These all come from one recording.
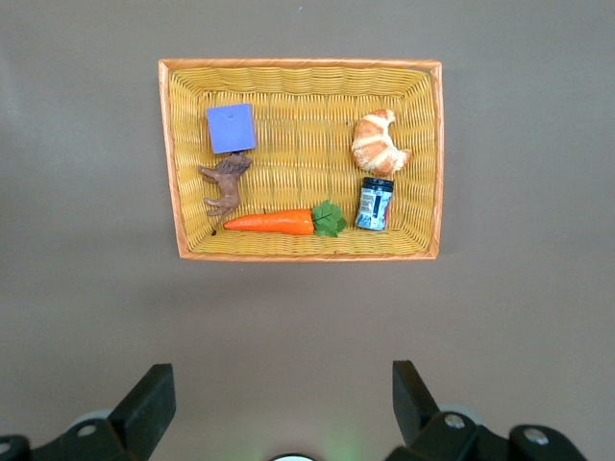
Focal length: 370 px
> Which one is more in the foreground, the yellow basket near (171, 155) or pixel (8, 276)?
the yellow basket near (171, 155)
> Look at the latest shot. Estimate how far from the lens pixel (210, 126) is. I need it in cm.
52.7cm
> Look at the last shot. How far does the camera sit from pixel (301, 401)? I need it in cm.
67.0cm
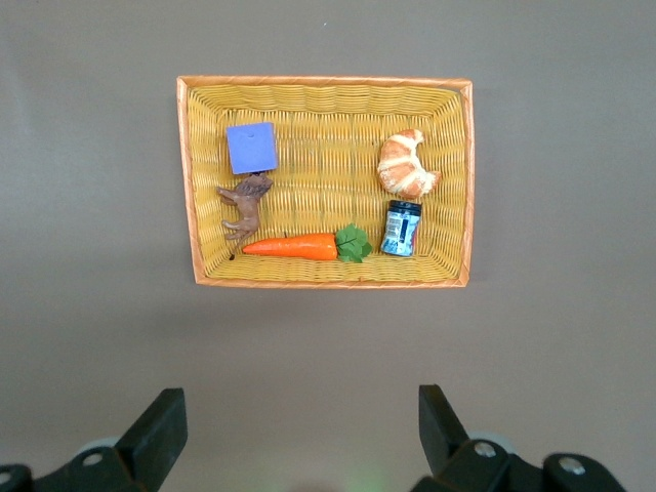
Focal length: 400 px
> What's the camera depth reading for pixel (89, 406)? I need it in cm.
65.9cm
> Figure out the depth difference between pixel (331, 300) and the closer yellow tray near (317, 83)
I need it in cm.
11.0cm
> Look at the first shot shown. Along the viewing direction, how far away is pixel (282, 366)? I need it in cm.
65.7cm
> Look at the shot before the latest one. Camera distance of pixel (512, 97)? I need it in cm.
57.6cm
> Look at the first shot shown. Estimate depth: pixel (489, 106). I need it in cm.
57.8cm
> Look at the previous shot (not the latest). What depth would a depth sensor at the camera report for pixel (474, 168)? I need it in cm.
59.7cm
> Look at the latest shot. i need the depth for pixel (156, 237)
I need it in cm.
61.3cm
